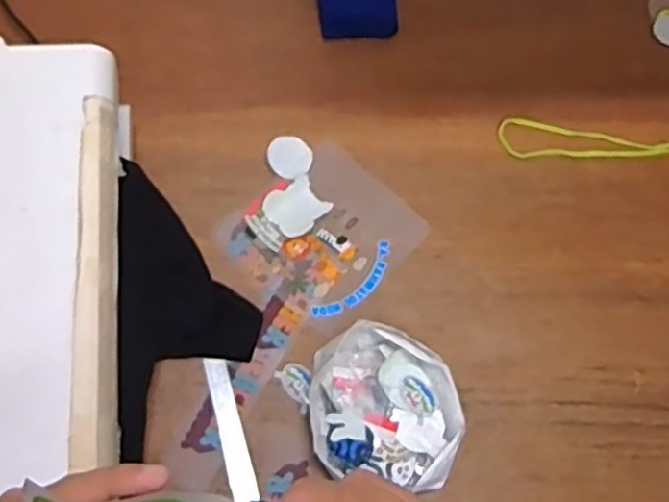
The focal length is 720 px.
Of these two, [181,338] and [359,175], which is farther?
[359,175]

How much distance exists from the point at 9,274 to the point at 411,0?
71.4 cm

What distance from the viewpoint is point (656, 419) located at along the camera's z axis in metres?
0.888

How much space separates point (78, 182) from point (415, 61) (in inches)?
21.32

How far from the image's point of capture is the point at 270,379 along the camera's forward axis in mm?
843

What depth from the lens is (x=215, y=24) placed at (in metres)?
1.052

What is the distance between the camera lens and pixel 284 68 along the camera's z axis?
102.9 cm

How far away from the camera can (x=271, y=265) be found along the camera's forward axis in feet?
2.952

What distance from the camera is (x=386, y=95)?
1.026 meters

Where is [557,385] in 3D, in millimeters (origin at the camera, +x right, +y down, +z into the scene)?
(267, 164, 887)

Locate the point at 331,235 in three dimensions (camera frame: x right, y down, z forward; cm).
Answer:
(-0.7, -1.9, 92.6)

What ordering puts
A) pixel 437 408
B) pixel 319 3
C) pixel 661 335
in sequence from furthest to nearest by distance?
1. pixel 319 3
2. pixel 661 335
3. pixel 437 408

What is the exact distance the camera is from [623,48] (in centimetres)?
110.2

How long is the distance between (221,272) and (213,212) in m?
0.082

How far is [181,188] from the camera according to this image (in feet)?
3.007

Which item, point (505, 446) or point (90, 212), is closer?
point (90, 212)

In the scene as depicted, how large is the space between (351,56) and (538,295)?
0.422 metres

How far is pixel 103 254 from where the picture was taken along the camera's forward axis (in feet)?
2.313

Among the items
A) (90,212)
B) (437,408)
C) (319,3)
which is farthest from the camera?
(319,3)

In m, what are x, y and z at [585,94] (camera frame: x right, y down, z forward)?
(0.346, -0.215, 1.063)

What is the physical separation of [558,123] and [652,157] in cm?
13.6

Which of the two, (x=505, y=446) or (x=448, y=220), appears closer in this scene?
(x=505, y=446)

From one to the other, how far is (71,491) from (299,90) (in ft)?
2.607
